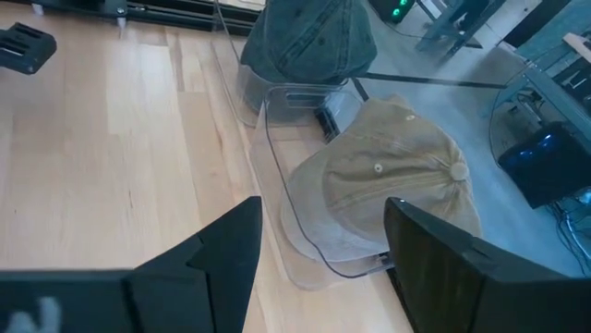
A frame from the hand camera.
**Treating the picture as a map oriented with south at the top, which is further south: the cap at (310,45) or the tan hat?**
the cap

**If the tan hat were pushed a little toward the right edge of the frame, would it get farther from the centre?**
yes

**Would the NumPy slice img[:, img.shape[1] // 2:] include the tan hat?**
yes

